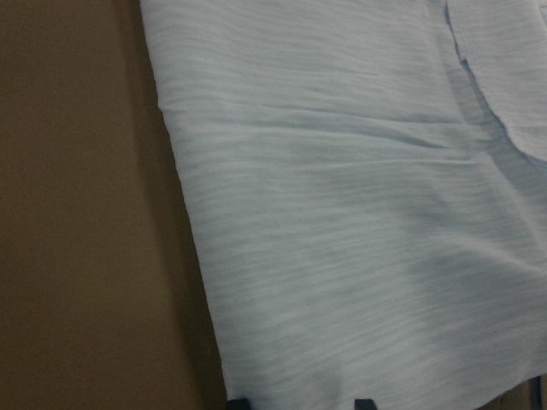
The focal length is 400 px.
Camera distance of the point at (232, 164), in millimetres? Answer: 165
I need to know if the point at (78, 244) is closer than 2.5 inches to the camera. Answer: No
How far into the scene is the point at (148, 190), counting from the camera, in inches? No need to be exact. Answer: 6
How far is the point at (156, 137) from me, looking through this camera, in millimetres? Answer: 167
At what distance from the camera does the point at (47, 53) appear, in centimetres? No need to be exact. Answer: 16
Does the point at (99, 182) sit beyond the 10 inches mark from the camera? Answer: No
